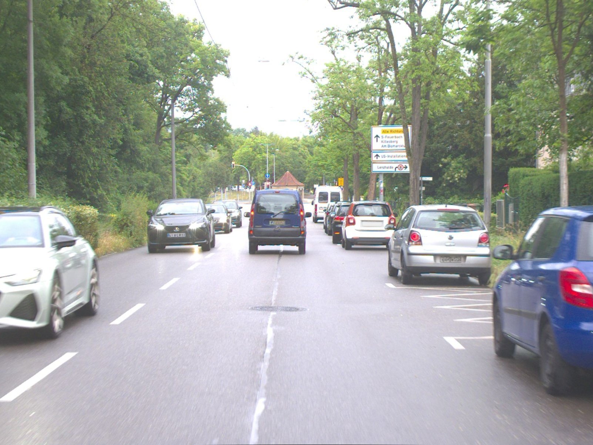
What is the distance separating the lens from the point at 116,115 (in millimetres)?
67690

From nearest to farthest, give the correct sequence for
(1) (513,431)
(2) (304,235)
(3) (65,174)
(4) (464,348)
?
1. (1) (513,431)
2. (4) (464,348)
3. (2) (304,235)
4. (3) (65,174)

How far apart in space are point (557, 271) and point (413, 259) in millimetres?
13082

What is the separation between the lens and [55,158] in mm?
61205

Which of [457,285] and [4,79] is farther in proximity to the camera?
[4,79]

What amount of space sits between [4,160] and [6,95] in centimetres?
1164

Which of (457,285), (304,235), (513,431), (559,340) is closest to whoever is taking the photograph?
(513,431)

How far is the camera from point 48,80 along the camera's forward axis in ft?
193

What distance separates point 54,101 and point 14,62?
383 cm

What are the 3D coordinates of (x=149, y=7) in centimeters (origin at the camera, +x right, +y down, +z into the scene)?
(-785, -1142, 6808)

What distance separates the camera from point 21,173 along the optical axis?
173 ft

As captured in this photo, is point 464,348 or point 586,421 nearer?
point 586,421

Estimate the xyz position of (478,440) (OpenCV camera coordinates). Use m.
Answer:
(1.16, 1.39, 8.11)

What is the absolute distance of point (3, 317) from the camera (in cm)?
1386

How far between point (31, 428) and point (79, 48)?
52192 millimetres

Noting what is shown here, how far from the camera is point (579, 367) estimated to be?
380 inches

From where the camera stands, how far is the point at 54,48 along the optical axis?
2368 inches

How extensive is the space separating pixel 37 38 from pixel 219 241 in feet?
87.5

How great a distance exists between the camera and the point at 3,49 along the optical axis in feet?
186

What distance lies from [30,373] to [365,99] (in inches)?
2632

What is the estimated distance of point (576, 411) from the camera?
9.31 meters

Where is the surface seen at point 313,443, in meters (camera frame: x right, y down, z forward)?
(0.10, 1.37, 7.91)

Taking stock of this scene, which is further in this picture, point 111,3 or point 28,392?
point 111,3
